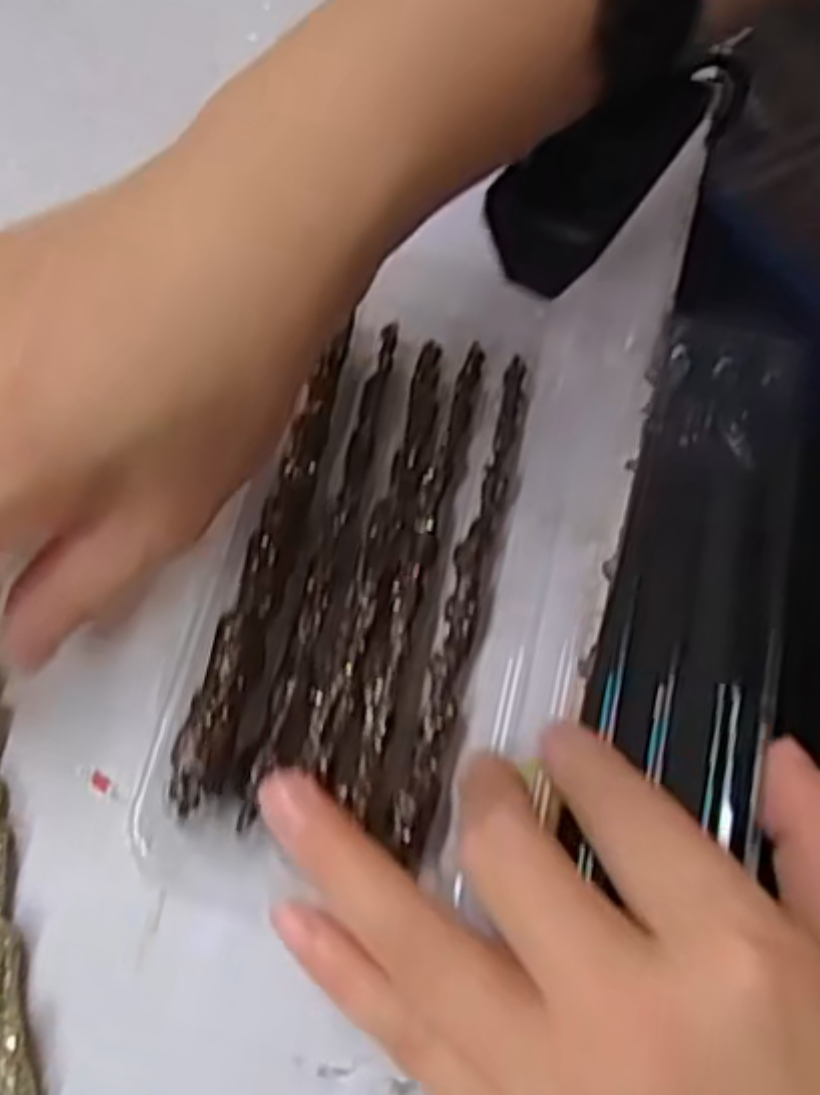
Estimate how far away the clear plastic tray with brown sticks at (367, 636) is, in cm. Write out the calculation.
Endpoints: (664, 293), (157, 879)
Actual span ≈ 20.5 cm
Span in pixels = √((664 - 157)² + (879 - 293)²) = 775 px
Focal length ≈ 1130 px
Distance from the camera = focal length × actual span / span in pixels = 1130 × 20.5 / 775 = 29.9 cm
